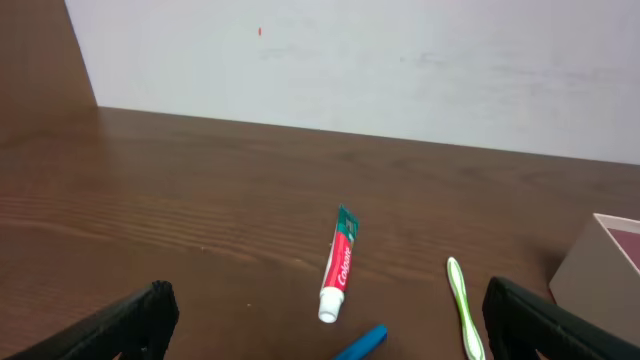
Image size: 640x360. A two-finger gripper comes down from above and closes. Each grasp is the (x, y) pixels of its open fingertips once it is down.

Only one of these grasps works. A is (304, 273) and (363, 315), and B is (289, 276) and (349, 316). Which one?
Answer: A

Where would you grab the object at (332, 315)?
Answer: [[320, 256], [360, 263]]

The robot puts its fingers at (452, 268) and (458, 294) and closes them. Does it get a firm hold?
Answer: No

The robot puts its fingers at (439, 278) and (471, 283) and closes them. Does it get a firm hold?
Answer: Yes

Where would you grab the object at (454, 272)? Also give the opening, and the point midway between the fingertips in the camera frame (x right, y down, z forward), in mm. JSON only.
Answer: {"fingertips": [[438, 278], [472, 283]], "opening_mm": 34, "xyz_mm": [130, 98, 318]}

